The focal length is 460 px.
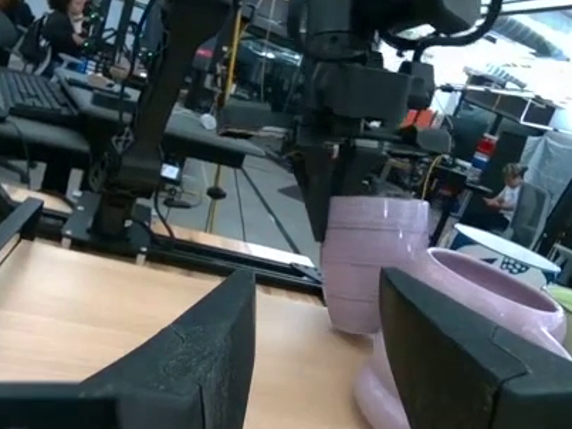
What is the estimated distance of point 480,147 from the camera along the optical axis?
4.409 metres

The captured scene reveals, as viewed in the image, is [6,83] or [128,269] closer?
[128,269]

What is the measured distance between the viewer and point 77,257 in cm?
34.1

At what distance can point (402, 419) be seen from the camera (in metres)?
0.248

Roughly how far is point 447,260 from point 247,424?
5.93 inches

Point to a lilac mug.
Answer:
(375,263)

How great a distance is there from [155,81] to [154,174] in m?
0.132

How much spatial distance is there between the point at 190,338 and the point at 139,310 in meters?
0.258

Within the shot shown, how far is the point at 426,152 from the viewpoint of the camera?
1.239ft

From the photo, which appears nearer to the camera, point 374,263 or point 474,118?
point 374,263

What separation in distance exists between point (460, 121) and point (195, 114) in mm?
3808

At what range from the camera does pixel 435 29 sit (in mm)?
311

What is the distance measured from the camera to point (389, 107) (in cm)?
31.5

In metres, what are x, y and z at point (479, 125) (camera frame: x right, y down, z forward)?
(1.873, -0.864, 4.469)

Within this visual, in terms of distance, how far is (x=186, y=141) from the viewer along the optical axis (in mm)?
1064

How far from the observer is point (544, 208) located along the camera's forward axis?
3202mm

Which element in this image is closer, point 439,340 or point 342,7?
point 439,340

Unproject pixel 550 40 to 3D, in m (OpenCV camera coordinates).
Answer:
(2.483, -1.637, 4.301)
